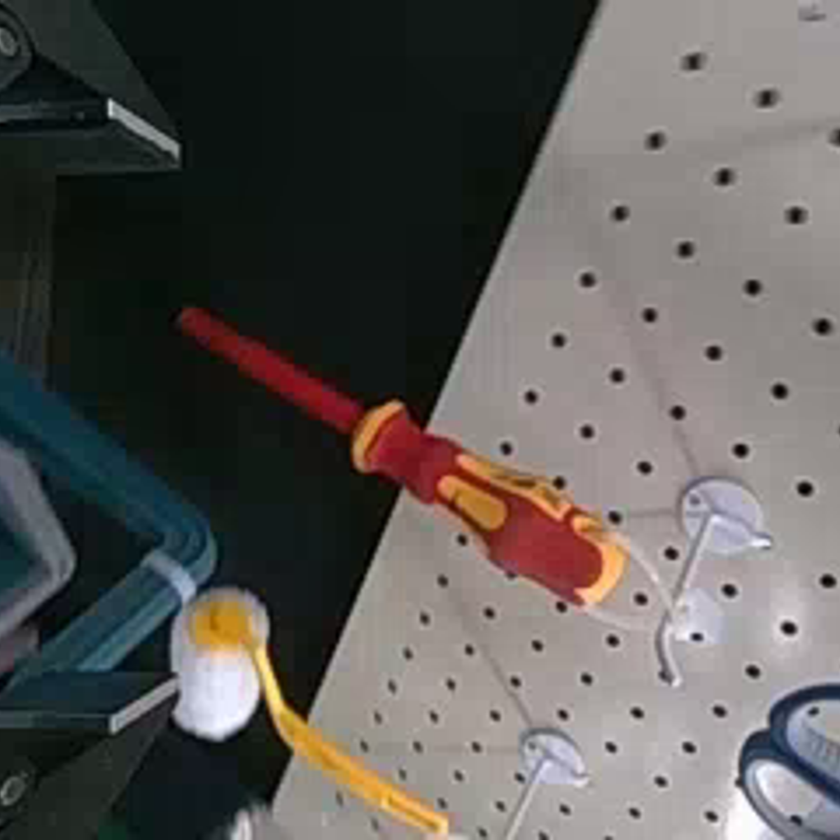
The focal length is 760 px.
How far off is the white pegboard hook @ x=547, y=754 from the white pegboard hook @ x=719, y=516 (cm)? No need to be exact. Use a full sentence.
The white pegboard hook @ x=719, y=516 and the white pegboard hook @ x=547, y=754 are 17 cm apart.

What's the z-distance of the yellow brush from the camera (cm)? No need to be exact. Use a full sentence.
The estimated depth of the yellow brush from the camera is 34 cm.

